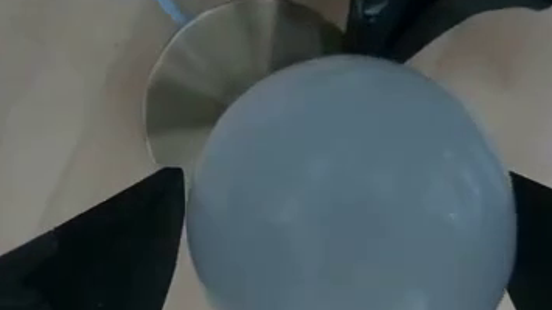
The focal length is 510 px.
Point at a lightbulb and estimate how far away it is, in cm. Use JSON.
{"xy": [350, 217], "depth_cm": 8.3}
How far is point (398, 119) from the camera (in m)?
0.09
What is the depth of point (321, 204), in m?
0.08
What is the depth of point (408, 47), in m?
0.18
